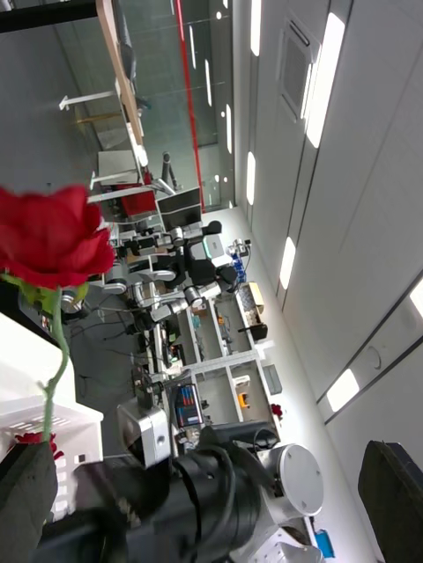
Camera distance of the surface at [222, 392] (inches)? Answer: I'd say 233.7 inches.
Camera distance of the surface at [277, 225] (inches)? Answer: I'd say 248.9 inches.
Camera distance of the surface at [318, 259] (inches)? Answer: I'd say 194.8 inches.
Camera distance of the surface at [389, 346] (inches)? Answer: I'd say 142.4 inches.
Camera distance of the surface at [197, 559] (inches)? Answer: I'd say 10.7 inches.
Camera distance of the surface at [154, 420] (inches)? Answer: I'd say 10.4 inches.
